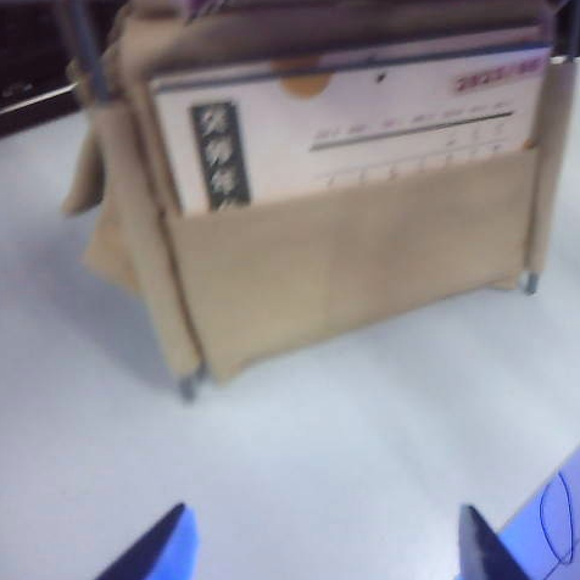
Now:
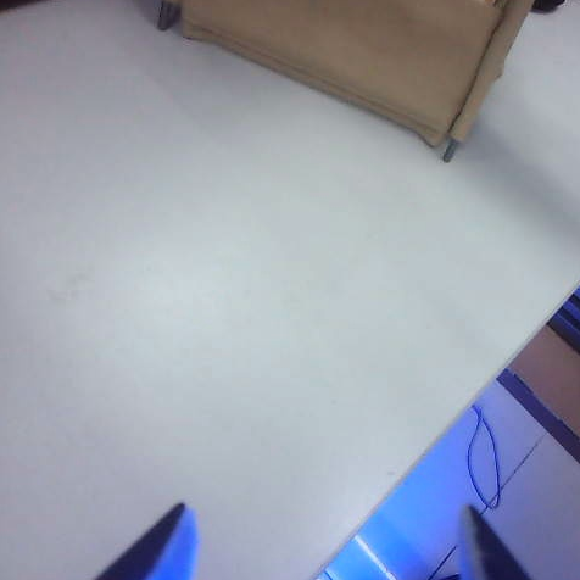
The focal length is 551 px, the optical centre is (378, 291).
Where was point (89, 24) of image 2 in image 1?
hidden
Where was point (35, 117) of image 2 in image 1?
hidden
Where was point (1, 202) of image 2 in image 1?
hidden
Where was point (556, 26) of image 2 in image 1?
out of view
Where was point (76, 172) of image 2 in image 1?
hidden
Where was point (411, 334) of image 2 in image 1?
[492, 400]
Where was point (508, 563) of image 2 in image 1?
on the gripper
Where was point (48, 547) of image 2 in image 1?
out of view
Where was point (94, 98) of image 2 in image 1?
hidden
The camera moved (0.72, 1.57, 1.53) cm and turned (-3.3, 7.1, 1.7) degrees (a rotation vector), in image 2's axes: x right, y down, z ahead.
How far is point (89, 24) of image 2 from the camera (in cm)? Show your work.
Same point in image 1: hidden, so can't triangulate
Depth: about 31.9 cm
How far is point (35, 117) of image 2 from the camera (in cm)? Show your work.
Same point in image 1: hidden, so can't triangulate
Depth: about 27.3 cm
